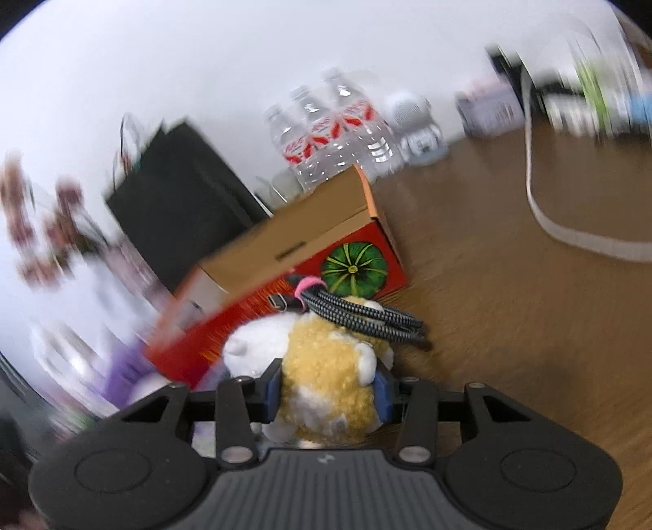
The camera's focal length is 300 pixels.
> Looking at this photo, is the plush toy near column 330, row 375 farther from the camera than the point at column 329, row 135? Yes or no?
No.
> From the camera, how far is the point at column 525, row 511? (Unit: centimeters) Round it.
3 cm.
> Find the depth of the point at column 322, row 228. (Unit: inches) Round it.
The depth is 18 in.
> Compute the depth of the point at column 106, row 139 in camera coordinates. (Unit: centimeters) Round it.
Somewhere near 51 cm.
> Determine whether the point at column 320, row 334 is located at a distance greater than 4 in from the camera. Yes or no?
Yes.
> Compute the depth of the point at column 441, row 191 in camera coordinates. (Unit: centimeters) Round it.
About 35 cm.
